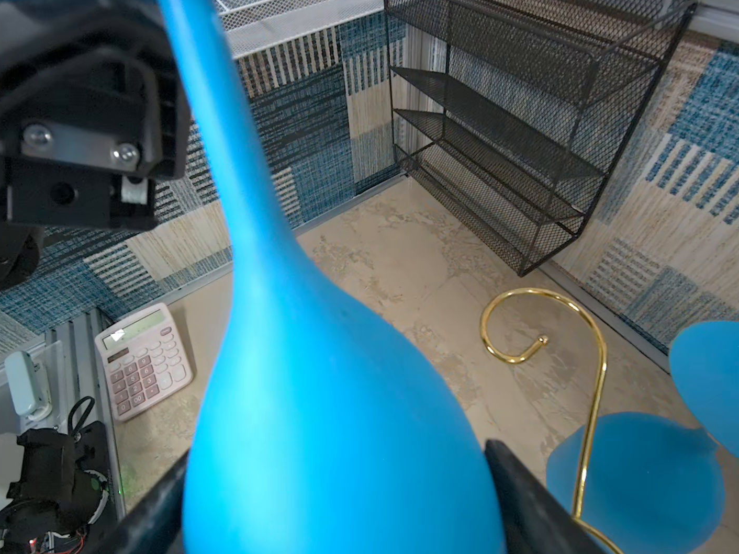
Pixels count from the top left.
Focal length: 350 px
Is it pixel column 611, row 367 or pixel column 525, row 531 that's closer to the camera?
pixel column 525, row 531

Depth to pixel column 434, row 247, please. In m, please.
0.678

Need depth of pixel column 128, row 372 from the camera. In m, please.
0.540

